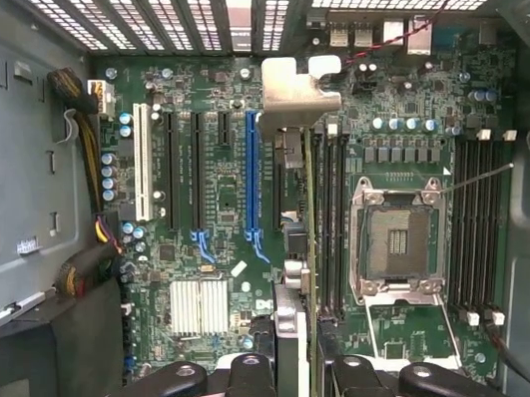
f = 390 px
true width of the CPU socket (cm): 7.7
camera depth of the CPU socket (cm): 31.0
